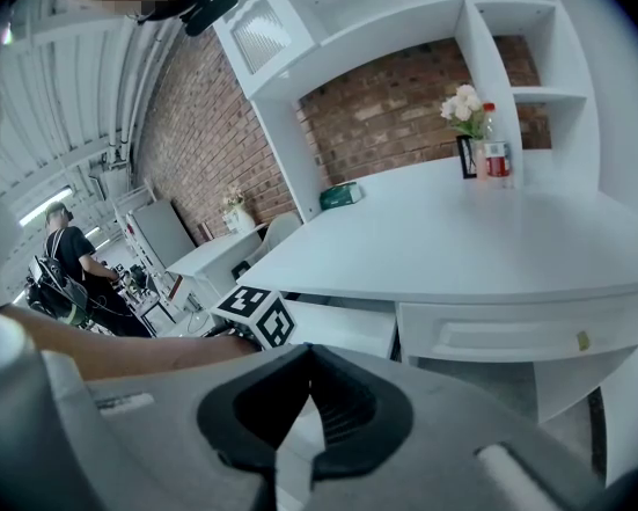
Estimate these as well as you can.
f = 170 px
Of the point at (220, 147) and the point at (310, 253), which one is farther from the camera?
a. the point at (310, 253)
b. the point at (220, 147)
b. the point at (220, 147)
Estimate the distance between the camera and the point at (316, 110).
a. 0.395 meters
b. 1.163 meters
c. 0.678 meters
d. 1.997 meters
c. 0.678 meters
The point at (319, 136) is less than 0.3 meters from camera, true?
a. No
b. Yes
a. No
